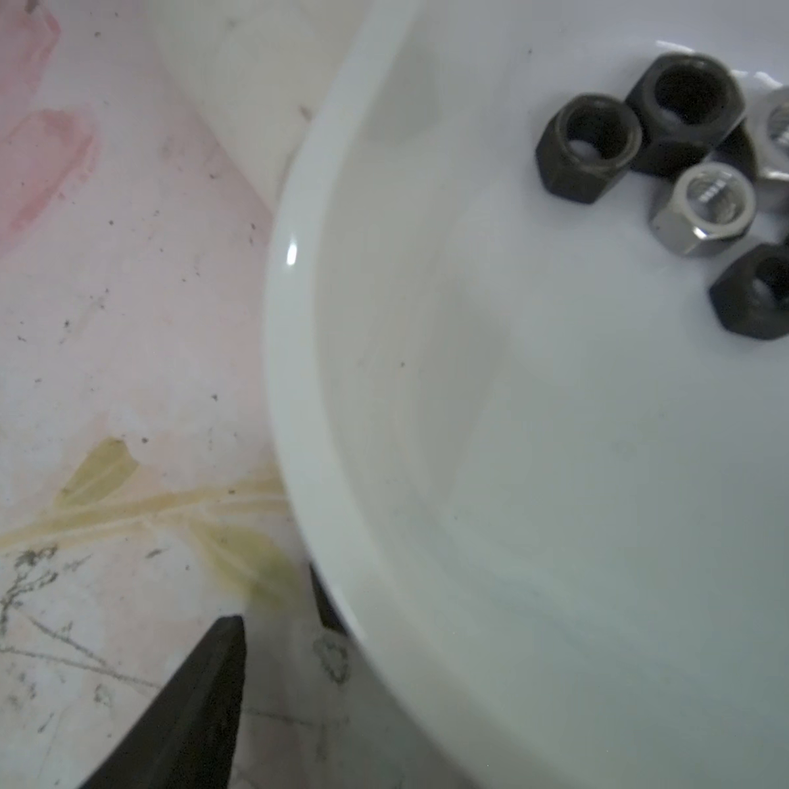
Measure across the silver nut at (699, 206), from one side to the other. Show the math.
Actual size ≈ 1.9 cm
Edge pixels: (674, 184), (736, 238)
Size in pixels = sqrt((736 - 674)^2 + (238 - 184)^2) = 82 px
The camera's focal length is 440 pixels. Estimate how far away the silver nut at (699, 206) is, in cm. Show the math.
Distance = focal length * actual size / size in pixels = 440 * 1.9 / 82 = 10.2 cm
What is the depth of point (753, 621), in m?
0.096
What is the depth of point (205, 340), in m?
0.117
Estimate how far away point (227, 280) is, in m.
0.121
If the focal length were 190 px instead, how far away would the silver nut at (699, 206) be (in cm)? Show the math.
Distance = focal length * actual size / size in pixels = 190 * 1.9 / 82 = 4.4 cm
